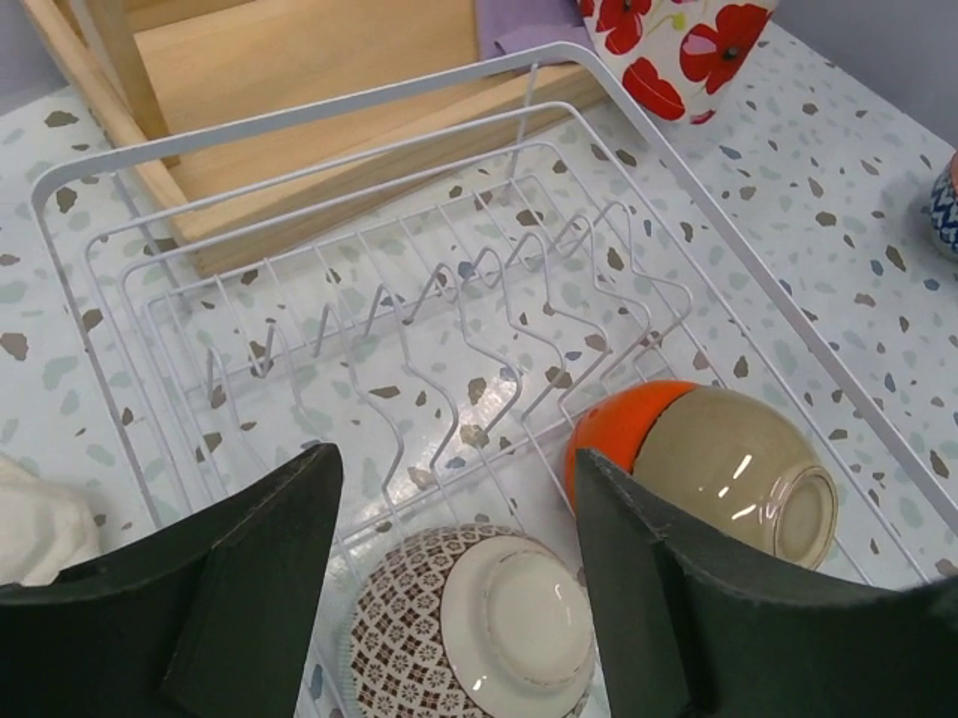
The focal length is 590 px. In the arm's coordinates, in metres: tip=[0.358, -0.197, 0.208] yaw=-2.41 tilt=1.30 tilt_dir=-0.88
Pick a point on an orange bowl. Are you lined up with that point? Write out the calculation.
Orange bowl: pixel (614, 427)
Spot straight below the gripper: (426, 536)
Error right in the picture ≈ 0.093 m
Error up in the picture ≈ 0.059 m
Picture right, in the arm's axes = (cos(yaw), sin(yaw)) = (cos(-2.41), sin(-2.41)) = (-0.744, -0.668)
Picture up, in the arm's axes = (-sin(yaw), cos(yaw)) = (0.668, -0.744)
Move = error right × picture right + error up × picture up = 0.093 × (-0.744, -0.668) + 0.059 × (0.668, -0.744) = (-0.030, -0.106) m
Target = tip + move = (0.358, -0.197) + (-0.030, -0.106) = (0.328, -0.303) m
Distance to move = √((-0.030)² + (-0.106)²) = 0.110 m
Lined up (within 0.02 m)? 0.110 ≥ 0.02, so no
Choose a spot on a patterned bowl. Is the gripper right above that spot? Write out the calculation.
Patterned bowl: pixel (470, 627)
Spot straight below the gripper: (426, 536)
Error right in the picture ≈ 0.018 m
Error up in the picture ≈ -0.036 m
Picture right, in the arm's axes = (cos(yaw), sin(yaw)) = (cos(-2.41), sin(-2.41)) = (-0.744, -0.668)
Picture up, in the arm's axes = (-sin(yaw), cos(yaw)) = (0.668, -0.744)
Move = error right × picture right + error up × picture up = 0.018 × (-0.744, -0.668) + (-0.036) × (0.668, -0.744) = (-0.037, 0.015) m
Target = tip + move = (0.358, -0.197) + (-0.037, 0.015) = (0.321, -0.182) m
Distance to move = √((-0.037)² + 0.015²) = 0.040 m
Lined up (within 0.02 m)? 0.040 ≥ 0.02, so no
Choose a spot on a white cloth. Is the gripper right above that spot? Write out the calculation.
White cloth: pixel (48, 530)
Spot straight below the gripper: (426, 536)
Error right in the picture ≈ -0.175 m
Error up in the picture ≈ 0.006 m
Picture right, in the arm's axes = (cos(yaw), sin(yaw)) = (cos(-2.41), sin(-2.41)) = (-0.744, -0.668)
Picture up, in the arm's axes = (-sin(yaw), cos(yaw)) = (0.668, -0.744)
Move = error right × picture right + error up × picture up = -0.175 × (-0.744, -0.668) + 0.006 × (0.668, -0.744) = (0.134, 0.112) m
Target = tip + move = (0.358, -0.197) + (0.134, 0.112) = (0.492, -0.085) m
Distance to move = √(0.134² + 0.112²) = 0.175 m
Lined up (within 0.02 m)? 0.175 ≥ 0.02, so no
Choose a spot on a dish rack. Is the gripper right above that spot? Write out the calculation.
Dish rack: pixel (437, 337)
Spot straight below the gripper: (426, 536)
Error right in the picture ≈ 0.007 m
Error up in the picture ≈ 0.141 m
Picture right, in the arm's axes = (cos(yaw), sin(yaw)) = (cos(-2.41), sin(-2.41)) = (-0.744, -0.668)
Picture up, in the arm's axes = (-sin(yaw), cos(yaw)) = (0.668, -0.744)
Move = error right × picture right + error up × picture up = 0.007 × (-0.744, -0.668) + 0.141 × (0.668, -0.744) = (0.089, -0.110) m
Target = tip + move = (0.358, -0.197) + (0.089, -0.110) = (0.447, -0.307) m
Distance to move = √(0.089² + (-0.110)²) = 0.141 m
Lined up (within 0.02 m)? 0.141 ≥ 0.02, so no
